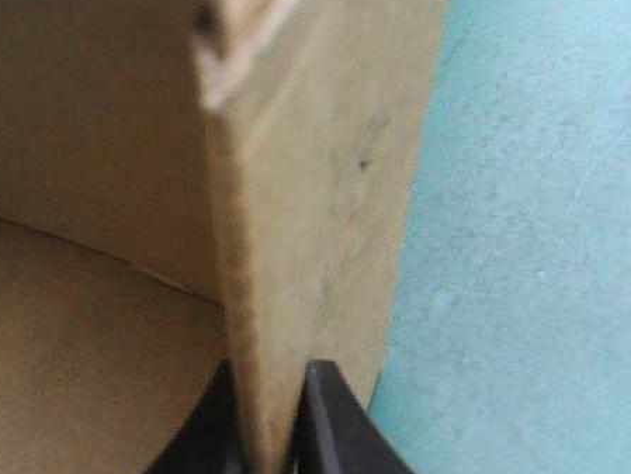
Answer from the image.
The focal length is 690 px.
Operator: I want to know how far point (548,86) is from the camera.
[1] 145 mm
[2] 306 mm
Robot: 2
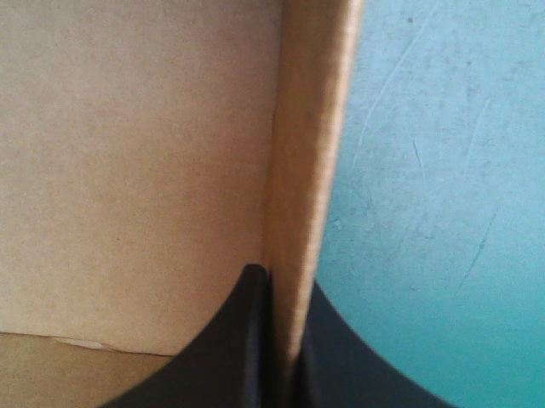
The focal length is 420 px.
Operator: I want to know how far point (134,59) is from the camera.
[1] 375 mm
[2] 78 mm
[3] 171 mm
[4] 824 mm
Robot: 3
